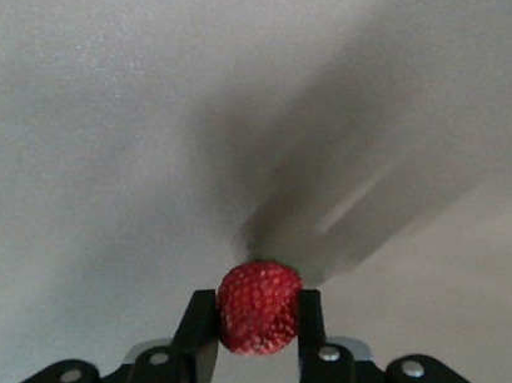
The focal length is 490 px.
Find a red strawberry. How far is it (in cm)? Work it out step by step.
Position in the image: (261, 294)
Edges: (259, 260), (259, 354)
Span in pixels = 354 - 260 = 94 px
Real span ~ 2.9 cm
Distance from the camera = focal length * real span / span in pixels = 490 * 2.9 / 94 = 15.1 cm
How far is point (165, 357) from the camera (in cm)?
11.6
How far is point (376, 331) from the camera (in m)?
0.20
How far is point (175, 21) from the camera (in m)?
0.15
